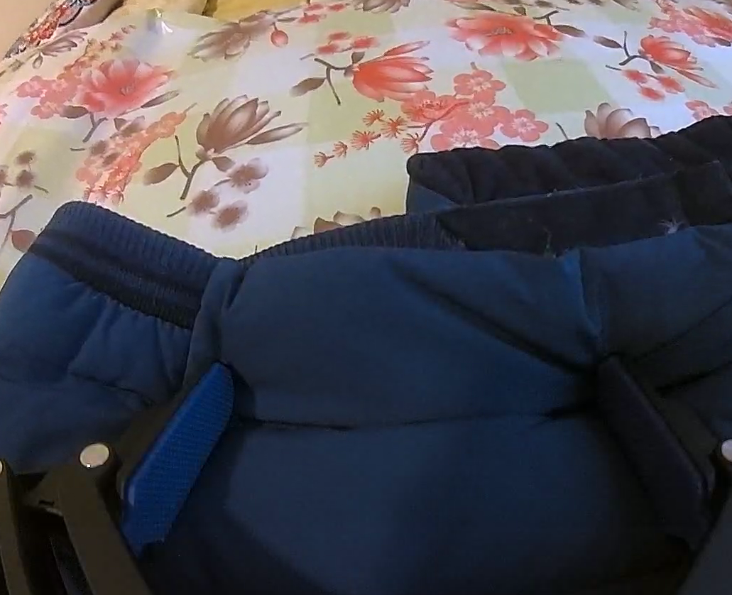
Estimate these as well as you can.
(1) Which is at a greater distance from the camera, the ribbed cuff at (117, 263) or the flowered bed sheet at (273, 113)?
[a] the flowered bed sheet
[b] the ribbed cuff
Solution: [a]
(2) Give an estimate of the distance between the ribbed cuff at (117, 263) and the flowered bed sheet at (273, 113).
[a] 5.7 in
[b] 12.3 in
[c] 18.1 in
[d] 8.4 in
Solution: [a]
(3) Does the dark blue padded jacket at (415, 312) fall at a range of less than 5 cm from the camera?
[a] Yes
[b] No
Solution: [b]
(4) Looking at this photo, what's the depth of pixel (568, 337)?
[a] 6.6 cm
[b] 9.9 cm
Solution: [b]
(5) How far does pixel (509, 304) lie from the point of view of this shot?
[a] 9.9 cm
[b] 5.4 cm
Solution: [a]
